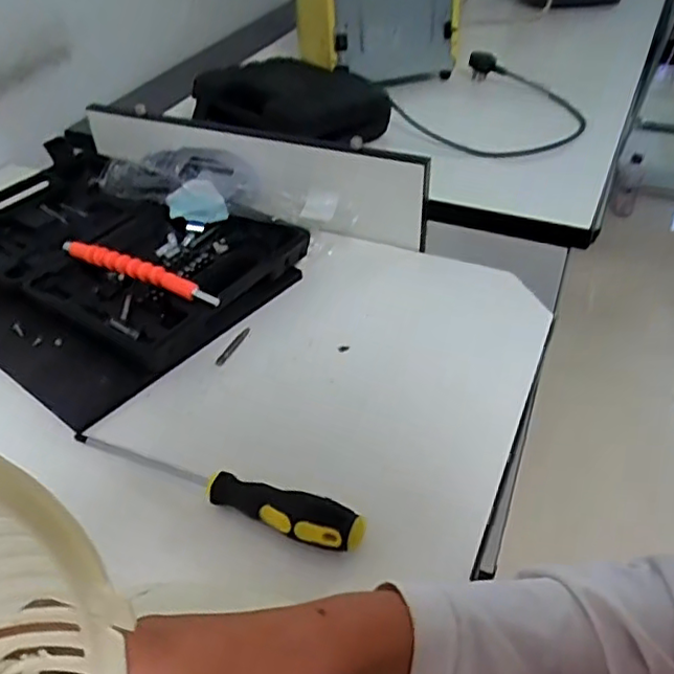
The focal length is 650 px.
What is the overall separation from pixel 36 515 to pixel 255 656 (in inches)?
4.87

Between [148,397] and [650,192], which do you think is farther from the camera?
[650,192]

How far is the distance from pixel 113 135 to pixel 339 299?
326 mm

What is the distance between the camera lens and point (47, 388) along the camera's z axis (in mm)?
525

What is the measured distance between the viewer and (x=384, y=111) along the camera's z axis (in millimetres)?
841

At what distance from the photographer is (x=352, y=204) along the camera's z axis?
26.12 inches

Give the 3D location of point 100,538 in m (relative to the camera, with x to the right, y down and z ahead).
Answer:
(-0.152, 0.129, 0.415)

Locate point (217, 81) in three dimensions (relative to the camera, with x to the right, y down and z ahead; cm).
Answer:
(-15.1, -32.2, 81.2)

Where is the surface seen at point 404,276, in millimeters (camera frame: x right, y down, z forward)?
(68, -60, 646)

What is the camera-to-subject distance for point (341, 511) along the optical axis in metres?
0.395

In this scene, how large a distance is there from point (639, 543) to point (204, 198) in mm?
1378

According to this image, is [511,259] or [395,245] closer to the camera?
[395,245]

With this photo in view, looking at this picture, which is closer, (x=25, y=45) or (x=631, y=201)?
(x=25, y=45)

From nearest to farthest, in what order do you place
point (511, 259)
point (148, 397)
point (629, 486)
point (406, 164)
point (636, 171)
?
point (148, 397) → point (406, 164) → point (511, 259) → point (629, 486) → point (636, 171)

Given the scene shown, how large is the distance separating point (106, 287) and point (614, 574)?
1.482ft

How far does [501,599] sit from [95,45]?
46.45 inches

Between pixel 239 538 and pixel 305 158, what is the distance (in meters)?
0.386

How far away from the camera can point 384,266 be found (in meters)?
0.650

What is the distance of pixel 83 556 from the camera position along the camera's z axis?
17.2 centimetres

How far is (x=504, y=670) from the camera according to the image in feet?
0.911

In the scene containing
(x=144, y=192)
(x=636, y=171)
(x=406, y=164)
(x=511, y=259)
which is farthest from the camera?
(x=636, y=171)

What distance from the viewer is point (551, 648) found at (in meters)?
0.283

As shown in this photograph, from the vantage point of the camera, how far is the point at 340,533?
0.383 meters
